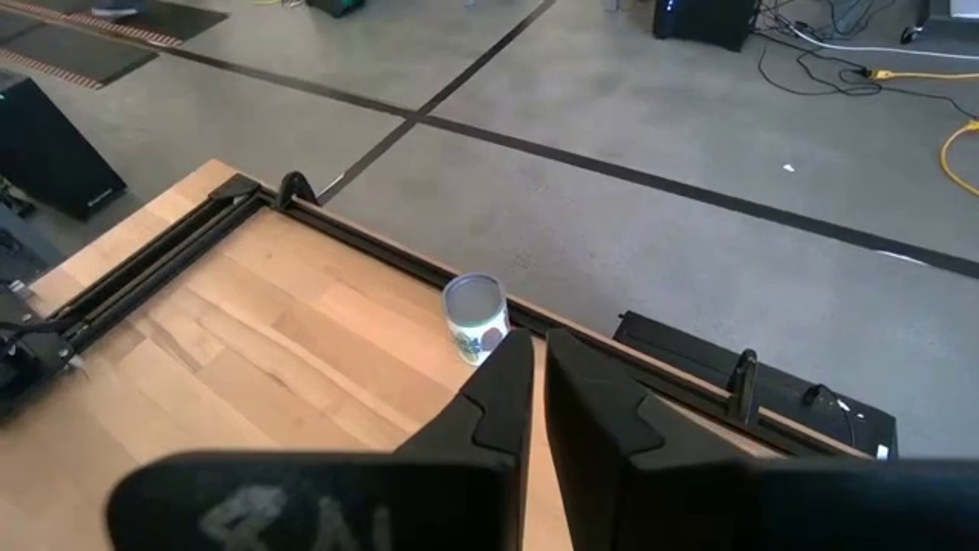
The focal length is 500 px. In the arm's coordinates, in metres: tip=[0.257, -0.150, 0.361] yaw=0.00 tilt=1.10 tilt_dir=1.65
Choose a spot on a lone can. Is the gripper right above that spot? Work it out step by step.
Lone can: at (476, 319)
Spot straight below the gripper: below the image
Gap right in the image ~ -0.070 m
Gap up in the image ~ 0.230 m
Image right, in the arm's axes = (cos(yaw), sin(yaw)) = (cos(0.00), sin(0.00)) = (1.000, 0.000)
Image up, in the arm's axes = (-sin(yaw), cos(yaw)) = (0.000, 1.000)
Move = gap right * image right + gap up * image up = -0.070 * (1.000, 0.000) + 0.230 * (0.000, 1.000) = (-0.070, 0.230) m
Goal = tip + move = (0.257, -0.150) + (-0.070, 0.230) = (0.187, 0.080) m
Length of the move = sqrt((-0.070)**2 + 0.230**2) = 0.240 m
Lined up (within 0.02 m)? 0.240 >= 0.02, so no
